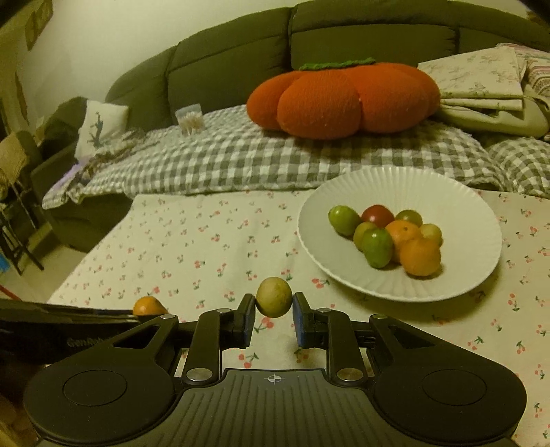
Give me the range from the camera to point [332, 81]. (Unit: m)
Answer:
0.320
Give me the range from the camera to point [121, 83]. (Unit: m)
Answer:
1.057
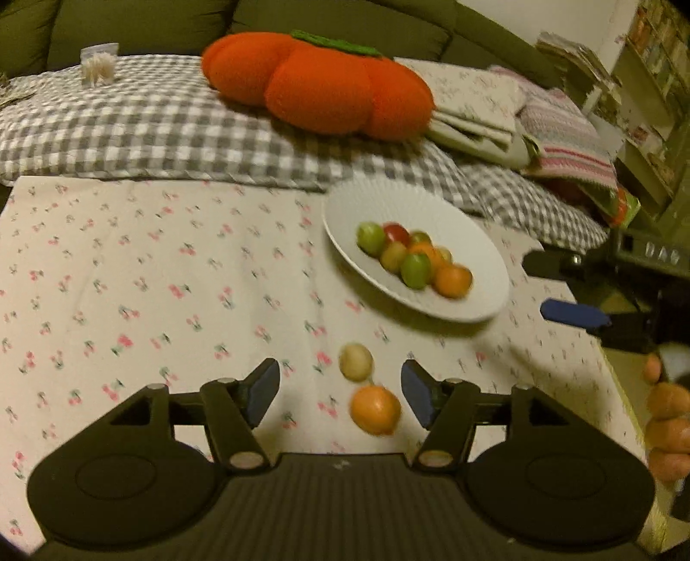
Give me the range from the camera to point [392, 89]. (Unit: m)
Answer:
0.351
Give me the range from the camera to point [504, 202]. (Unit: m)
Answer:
0.491
